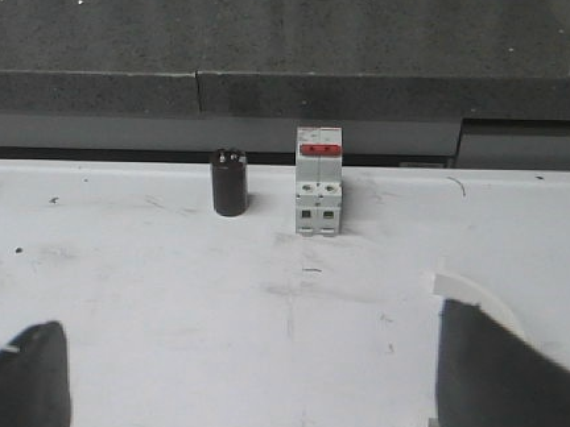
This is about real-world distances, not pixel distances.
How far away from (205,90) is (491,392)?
47.2cm

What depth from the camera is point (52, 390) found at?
105mm

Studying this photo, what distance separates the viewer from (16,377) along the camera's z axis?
3.62 inches

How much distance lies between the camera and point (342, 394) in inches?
16.17

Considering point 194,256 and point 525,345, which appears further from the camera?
point 194,256

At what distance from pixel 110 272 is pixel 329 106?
0.225 metres

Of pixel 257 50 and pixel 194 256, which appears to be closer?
pixel 194 256

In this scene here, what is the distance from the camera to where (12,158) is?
0.608 metres

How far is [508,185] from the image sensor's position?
1.876 ft

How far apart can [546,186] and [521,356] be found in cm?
51.1

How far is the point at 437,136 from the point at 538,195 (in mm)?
96

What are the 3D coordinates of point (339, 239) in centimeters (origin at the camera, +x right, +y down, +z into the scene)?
(4.3, 2.0, 51.9)

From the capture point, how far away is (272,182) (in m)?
0.576

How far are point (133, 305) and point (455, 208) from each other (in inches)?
10.69

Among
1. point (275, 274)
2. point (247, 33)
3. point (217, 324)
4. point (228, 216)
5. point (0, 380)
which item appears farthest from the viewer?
point (247, 33)

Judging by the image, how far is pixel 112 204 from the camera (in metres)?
0.552

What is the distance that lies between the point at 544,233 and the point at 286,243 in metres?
0.200

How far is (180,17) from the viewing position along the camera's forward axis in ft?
2.020

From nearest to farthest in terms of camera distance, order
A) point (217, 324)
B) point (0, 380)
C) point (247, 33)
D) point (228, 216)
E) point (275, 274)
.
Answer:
1. point (0, 380)
2. point (217, 324)
3. point (275, 274)
4. point (228, 216)
5. point (247, 33)

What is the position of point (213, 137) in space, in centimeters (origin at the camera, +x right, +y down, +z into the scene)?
(-6.6, -7.0, 59.0)

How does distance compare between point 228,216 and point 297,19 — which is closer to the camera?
point 228,216

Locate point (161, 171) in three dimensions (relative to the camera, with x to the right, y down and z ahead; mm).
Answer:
(-113, -38, 588)

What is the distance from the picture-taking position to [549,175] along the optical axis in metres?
0.580
